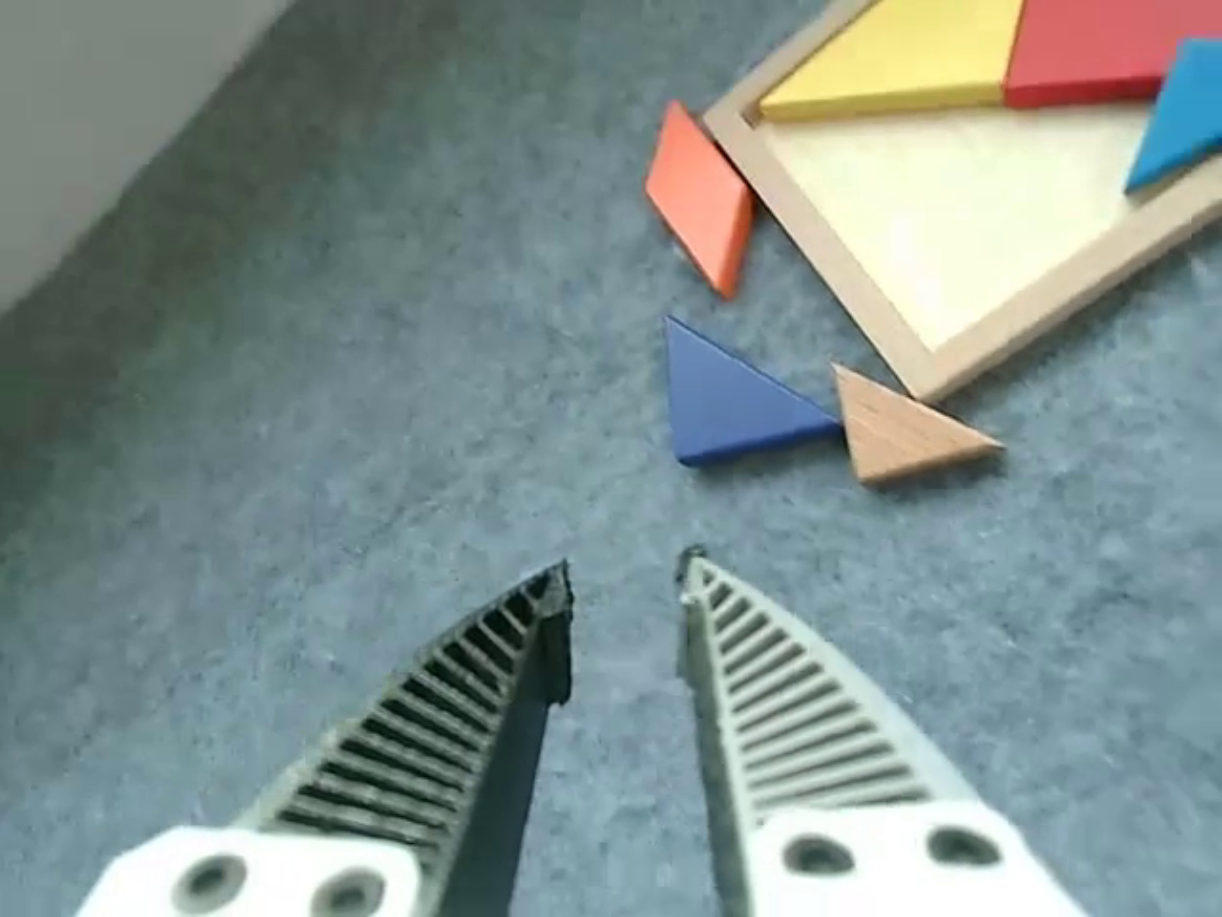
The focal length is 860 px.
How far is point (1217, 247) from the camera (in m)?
0.195
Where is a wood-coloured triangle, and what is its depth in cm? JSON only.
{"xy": [907, 428], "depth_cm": 21.1}
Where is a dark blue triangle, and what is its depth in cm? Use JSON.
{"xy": [736, 402], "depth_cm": 23.8}
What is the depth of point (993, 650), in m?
0.199
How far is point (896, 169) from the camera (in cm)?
23.8
